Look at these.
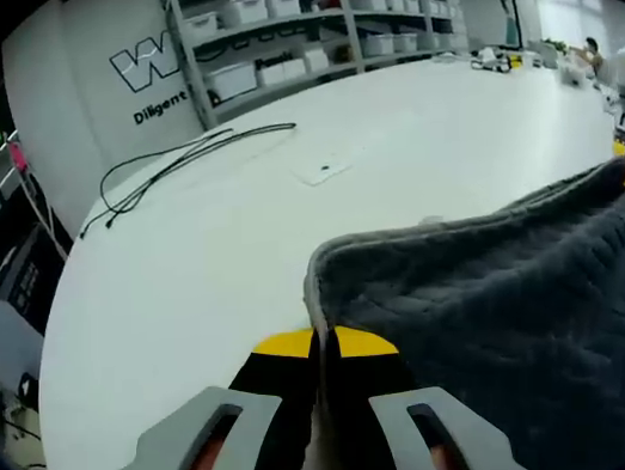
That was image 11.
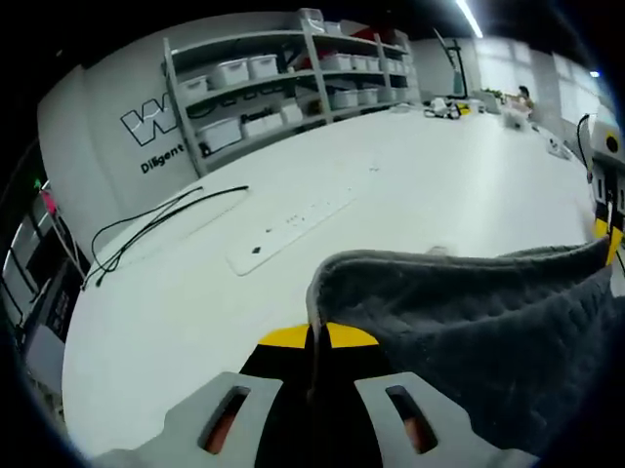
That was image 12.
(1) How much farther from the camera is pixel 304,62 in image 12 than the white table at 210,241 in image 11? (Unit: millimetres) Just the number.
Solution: 1920
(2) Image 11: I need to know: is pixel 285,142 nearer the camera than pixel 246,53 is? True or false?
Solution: True.
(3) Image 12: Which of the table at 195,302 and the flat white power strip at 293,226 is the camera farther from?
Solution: flat white power strip
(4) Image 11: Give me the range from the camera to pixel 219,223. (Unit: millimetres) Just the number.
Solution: 267
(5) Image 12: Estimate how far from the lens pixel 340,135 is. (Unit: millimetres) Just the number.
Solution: 621
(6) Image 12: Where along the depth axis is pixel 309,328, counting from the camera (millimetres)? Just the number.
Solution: 97
